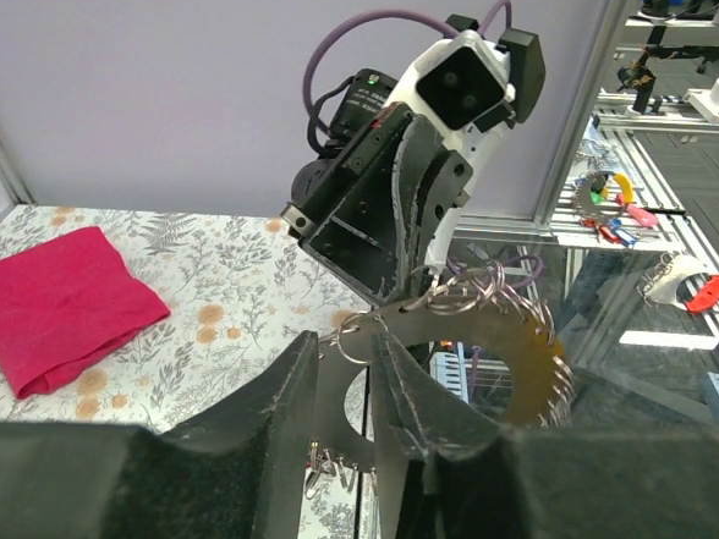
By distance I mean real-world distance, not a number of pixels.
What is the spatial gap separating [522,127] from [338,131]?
1.771ft

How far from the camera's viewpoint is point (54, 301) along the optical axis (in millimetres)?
703

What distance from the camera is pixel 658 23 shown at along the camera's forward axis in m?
0.748

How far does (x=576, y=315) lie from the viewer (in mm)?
729

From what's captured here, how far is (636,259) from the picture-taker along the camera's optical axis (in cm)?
82.7

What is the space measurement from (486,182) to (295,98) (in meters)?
0.364

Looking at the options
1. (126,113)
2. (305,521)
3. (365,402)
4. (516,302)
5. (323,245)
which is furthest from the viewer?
(126,113)

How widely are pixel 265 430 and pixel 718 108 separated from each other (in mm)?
1455

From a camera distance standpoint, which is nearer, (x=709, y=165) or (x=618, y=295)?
(x=618, y=295)

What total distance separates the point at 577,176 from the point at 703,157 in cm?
244.4

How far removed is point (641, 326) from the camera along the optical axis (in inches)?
28.23

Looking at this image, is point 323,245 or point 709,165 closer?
point 323,245

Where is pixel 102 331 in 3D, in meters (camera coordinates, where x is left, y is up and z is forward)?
(0.363, -0.088, 0.659)

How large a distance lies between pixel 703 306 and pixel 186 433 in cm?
87.5

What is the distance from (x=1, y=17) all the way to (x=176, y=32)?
0.893 feet

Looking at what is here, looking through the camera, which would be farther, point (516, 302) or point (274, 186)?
point (274, 186)

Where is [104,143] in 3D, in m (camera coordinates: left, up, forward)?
(0.467, 0.230, 0.864)

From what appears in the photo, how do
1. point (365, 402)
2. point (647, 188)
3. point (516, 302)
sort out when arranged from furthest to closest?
point (647, 188)
point (365, 402)
point (516, 302)

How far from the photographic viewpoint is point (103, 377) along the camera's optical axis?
629 millimetres

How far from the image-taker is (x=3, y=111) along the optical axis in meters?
0.834

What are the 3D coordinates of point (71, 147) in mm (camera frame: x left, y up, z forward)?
(535, 227, 875)

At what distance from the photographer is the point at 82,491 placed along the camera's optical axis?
0.030m

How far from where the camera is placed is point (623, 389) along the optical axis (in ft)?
2.086
